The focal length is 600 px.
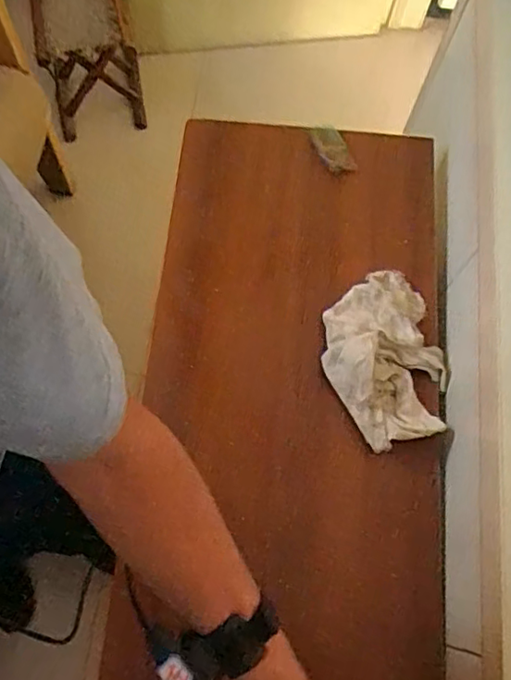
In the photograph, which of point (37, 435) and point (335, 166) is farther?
point (335, 166)

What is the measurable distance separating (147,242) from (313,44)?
0.791m

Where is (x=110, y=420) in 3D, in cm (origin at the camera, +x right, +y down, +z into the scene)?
(-9.0, 5.0, 36.7)

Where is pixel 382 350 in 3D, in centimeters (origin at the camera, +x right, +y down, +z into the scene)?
(16.5, 1.4, 79.2)

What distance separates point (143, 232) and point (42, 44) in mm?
565

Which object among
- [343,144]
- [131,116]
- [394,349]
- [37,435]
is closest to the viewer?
[37,435]

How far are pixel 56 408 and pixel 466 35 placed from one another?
101.2 cm

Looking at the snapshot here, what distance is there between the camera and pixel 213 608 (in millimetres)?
419

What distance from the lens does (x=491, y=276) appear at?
0.842 metres

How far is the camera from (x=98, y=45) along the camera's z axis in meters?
1.581

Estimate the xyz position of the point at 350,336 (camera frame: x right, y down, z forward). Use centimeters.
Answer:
(12.3, -0.4, 78.6)

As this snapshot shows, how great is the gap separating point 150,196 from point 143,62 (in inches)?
17.86

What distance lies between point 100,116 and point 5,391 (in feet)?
5.414

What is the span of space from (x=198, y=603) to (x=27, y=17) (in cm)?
162.6

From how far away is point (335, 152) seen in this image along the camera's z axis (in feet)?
3.030

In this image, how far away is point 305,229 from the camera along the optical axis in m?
0.939

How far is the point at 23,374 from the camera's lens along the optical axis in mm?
298

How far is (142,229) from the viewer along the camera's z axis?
184.5 centimetres

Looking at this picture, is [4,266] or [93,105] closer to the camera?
[4,266]

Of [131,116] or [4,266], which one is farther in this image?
[131,116]

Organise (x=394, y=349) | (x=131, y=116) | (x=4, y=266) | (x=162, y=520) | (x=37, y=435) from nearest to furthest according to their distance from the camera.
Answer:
(x=4, y=266) < (x=37, y=435) < (x=162, y=520) < (x=394, y=349) < (x=131, y=116)

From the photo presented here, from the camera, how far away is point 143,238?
1.838 meters

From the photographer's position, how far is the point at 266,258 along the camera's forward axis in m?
0.944
